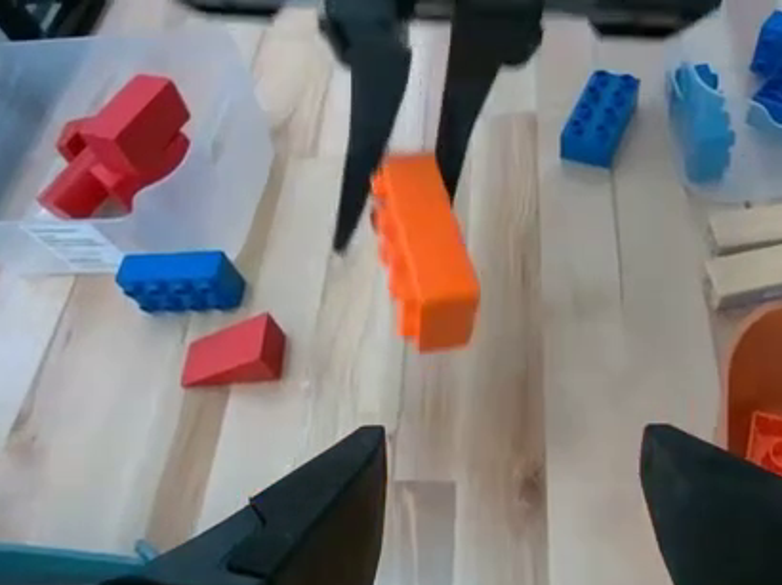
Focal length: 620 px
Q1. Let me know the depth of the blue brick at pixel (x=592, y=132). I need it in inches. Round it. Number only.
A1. 15

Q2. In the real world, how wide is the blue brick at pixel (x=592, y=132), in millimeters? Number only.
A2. 35

